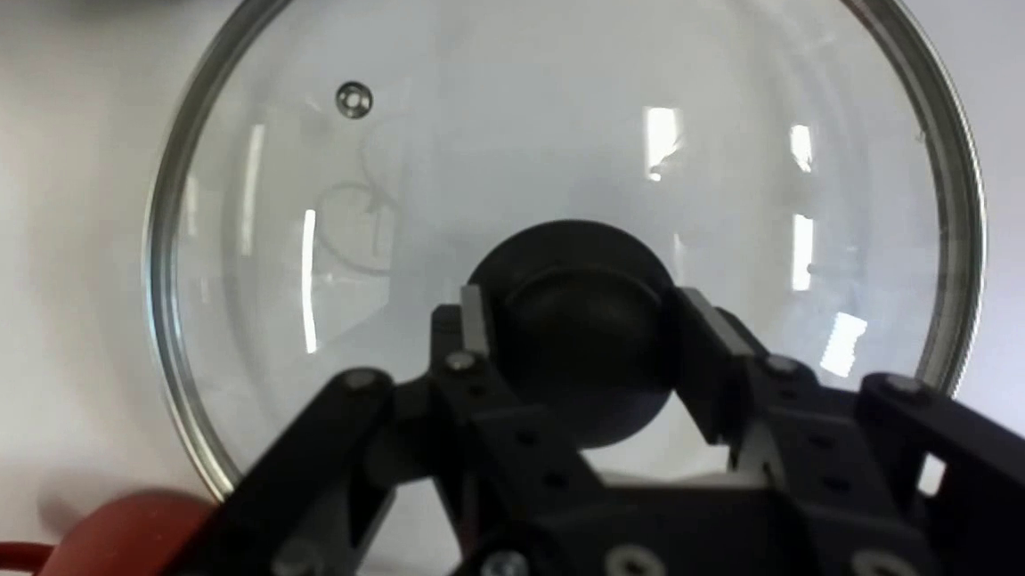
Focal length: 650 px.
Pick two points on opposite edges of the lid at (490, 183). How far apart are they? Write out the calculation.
True size ≈ 24.5 cm
Edges: (150, 231), (963, 117)
Apparent size = √((963 - 150)² + (231 - 117)²) = 821 px
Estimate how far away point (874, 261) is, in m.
0.230
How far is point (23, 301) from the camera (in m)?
0.230
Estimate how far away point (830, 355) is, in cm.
23.6
